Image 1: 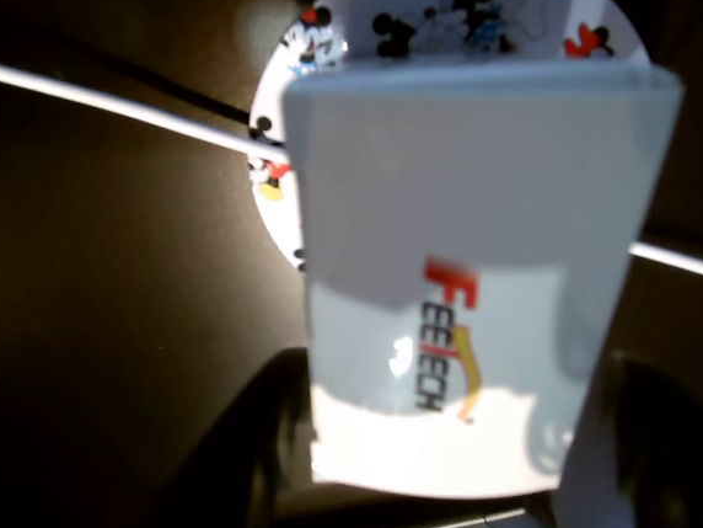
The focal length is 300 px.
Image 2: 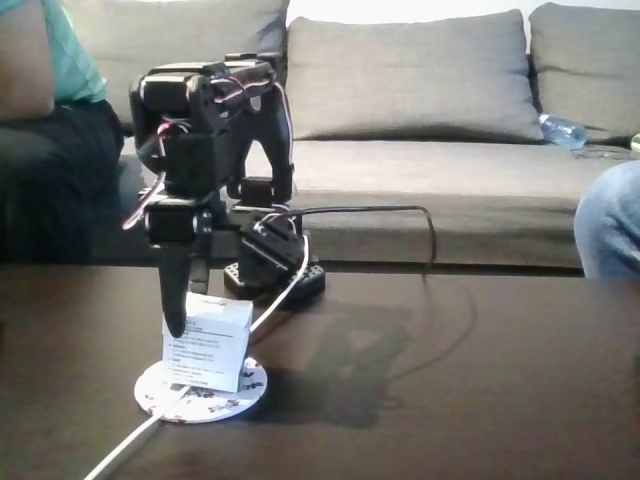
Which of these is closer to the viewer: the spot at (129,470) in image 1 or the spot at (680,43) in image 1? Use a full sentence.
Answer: From the camera's viewpoint, the closer of the spot at (129,470) in image 1 and the spot at (680,43) in image 1 is the spot at (680,43) in image 1.
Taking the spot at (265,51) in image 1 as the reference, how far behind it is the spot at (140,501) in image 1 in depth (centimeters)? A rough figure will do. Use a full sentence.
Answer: The difference in camera distance, the spot at (140,501) in image 1 minus the spot at (265,51) in image 1, is 8 cm.
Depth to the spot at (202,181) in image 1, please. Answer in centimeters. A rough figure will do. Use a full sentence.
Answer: Measured from the camera, the spot at (202,181) in image 1 is 11 cm away.
